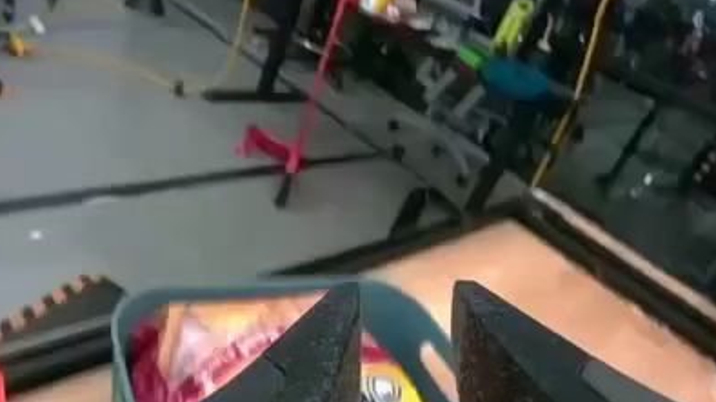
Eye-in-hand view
Query: Please estimate the fingertips' distance from the teal bin located at x=237, y=301. [cm] Leave out the unit.
Result: 24.1
